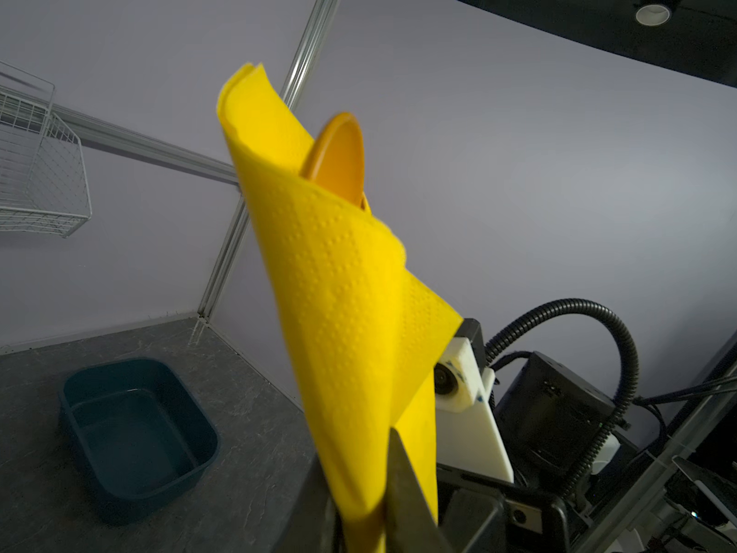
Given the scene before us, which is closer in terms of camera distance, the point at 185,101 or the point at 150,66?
the point at 150,66

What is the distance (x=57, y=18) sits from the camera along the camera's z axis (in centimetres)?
39.1

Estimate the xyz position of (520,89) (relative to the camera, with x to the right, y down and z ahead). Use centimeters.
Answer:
(30.3, -35.1, 63.3)

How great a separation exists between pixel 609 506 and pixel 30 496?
911 mm

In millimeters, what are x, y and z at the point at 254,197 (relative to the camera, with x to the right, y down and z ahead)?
(-23, -15, 62)

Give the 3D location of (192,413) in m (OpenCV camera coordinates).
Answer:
(-0.309, 0.223, 0.533)

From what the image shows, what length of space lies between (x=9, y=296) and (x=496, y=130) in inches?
36.89

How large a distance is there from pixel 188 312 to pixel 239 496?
53.6cm

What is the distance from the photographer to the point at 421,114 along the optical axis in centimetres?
69.7

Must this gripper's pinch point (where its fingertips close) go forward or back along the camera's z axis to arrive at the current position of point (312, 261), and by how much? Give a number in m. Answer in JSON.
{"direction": "back", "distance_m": 0.032}

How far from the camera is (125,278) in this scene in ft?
2.169

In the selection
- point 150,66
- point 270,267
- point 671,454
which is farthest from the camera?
point 671,454

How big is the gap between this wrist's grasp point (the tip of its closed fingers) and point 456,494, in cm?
9.6

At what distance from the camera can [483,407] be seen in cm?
16.4

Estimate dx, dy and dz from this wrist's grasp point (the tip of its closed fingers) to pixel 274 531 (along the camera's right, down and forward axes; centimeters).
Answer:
(-1.3, -0.4, -3.5)

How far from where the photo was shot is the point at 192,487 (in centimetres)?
47.9

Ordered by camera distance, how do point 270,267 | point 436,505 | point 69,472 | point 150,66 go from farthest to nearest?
point 150,66 > point 69,472 > point 436,505 > point 270,267

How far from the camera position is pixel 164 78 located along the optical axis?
536 millimetres

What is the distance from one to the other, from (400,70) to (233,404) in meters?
0.792

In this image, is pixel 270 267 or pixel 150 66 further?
pixel 150 66

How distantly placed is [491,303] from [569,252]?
6.65 inches

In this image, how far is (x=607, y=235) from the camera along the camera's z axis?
598mm

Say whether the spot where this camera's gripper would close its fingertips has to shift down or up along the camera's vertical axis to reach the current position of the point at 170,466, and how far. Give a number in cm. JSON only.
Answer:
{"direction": "down", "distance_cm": 23.5}

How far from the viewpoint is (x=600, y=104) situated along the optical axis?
593 mm

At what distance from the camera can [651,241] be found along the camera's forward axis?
1.890 ft

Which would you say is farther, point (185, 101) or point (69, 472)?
point (185, 101)

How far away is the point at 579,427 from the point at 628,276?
0.520m
